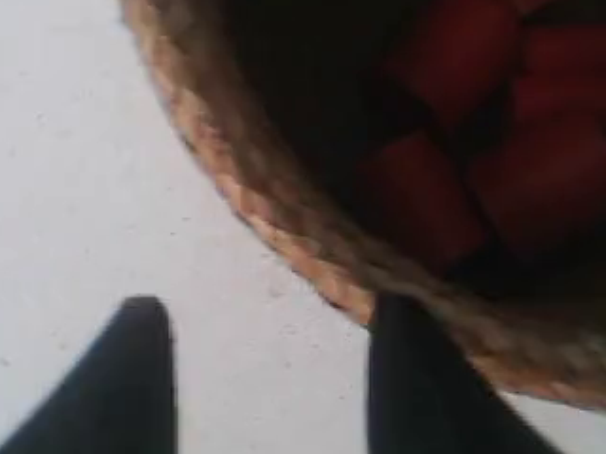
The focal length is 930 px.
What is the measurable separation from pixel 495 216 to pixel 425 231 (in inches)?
1.10

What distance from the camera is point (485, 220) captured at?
36.2 centimetres

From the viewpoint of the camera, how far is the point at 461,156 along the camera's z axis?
390mm

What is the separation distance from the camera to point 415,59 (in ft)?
1.212

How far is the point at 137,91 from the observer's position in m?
0.432

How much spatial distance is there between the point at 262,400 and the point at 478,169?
0.450ft

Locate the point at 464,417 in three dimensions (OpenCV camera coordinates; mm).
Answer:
(14, 17, 88)

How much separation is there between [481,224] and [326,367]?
0.102 metres

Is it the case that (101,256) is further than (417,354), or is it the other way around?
(101,256)

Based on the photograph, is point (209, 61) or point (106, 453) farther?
point (209, 61)

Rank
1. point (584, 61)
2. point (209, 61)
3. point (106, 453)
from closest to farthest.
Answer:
point (106, 453) → point (209, 61) → point (584, 61)

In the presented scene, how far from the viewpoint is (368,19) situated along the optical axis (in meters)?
0.407

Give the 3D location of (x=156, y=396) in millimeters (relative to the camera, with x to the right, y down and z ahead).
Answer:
(-15, 17, 97)

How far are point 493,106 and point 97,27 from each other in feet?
0.618

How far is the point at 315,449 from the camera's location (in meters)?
0.411

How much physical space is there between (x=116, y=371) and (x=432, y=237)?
26.6cm

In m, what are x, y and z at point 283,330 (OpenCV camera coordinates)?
(-0.009, 0.045, 0.419)

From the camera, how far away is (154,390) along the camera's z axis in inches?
3.79

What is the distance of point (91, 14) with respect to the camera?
436mm

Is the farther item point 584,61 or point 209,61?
point 584,61

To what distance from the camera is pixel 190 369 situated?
1.352ft

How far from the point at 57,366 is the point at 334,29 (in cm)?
18.9

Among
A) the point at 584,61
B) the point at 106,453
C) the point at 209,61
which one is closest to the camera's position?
the point at 106,453
